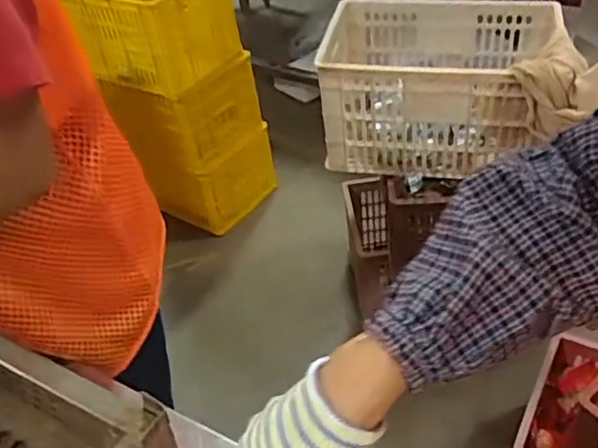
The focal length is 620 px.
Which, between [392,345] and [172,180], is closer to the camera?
[392,345]

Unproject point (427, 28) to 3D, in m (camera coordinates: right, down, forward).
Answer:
(0.283, -0.431, 1.356)

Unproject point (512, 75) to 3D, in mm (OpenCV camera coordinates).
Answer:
(386, -268, 1093)

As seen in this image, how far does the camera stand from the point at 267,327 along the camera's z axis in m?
1.775

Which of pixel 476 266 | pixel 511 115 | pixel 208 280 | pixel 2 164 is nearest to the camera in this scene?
pixel 476 266

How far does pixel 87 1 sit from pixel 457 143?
2.855ft

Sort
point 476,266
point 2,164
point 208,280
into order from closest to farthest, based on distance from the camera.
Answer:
point 476,266 < point 2,164 < point 208,280

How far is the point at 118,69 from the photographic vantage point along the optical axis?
5.249 ft

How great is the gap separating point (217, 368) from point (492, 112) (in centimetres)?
100.2

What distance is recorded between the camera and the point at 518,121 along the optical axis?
1.157 m

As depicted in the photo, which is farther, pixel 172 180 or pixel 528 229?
pixel 172 180

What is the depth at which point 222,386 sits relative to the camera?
65.72 inches

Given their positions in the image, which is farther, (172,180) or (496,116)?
(172,180)

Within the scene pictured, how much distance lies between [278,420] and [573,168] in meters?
0.229

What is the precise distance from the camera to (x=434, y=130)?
1.243 m

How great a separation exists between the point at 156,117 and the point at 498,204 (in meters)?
1.460

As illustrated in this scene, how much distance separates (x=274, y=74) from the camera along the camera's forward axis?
234.8 cm

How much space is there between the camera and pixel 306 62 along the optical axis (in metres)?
2.720

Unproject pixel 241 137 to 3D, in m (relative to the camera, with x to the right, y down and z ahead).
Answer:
(-0.171, -0.263, 1.920)

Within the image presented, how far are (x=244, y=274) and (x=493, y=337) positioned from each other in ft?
5.117

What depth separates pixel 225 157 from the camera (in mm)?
1911

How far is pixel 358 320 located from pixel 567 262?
4.967ft

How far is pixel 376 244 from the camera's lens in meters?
1.859
